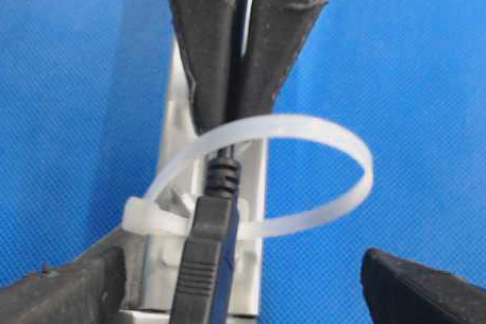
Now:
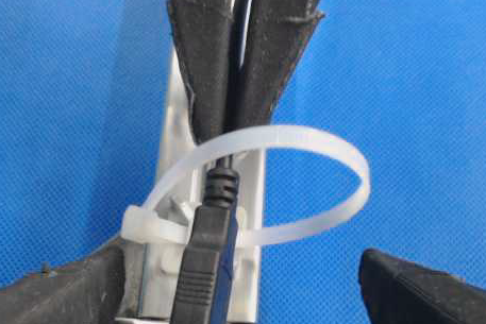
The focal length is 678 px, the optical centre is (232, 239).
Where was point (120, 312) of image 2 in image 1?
[121, 306]
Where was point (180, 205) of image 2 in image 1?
[181, 197]
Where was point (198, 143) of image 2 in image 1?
[199, 134]
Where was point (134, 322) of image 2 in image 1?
[134, 314]
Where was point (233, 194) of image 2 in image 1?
[234, 185]
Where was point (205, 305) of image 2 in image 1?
[206, 296]
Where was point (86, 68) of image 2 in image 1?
[87, 60]
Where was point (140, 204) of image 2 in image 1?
[141, 196]
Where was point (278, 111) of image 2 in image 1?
[280, 101]
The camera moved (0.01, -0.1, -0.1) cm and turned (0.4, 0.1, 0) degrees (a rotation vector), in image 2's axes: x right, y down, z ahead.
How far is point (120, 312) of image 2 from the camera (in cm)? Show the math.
Same point in image 1: (121, 306)
Lens distortion: small
Without the rotation = (121, 306) rotated by (-0.4, -0.1, 0) degrees = (120, 311)
Parallax in y = 311 - 312 = -1 px, too small to triangulate
Depth by eye ≈ 16.6 cm
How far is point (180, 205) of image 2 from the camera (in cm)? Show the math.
Same point in image 1: (181, 197)
Lens distortion: small
Without the rotation = (181, 197) rotated by (-0.4, -0.1, 0) degrees = (180, 202)
Parallax in y = 202 - 205 = -3 px, too small to triangulate
Depth by eye ≈ 16.5 cm
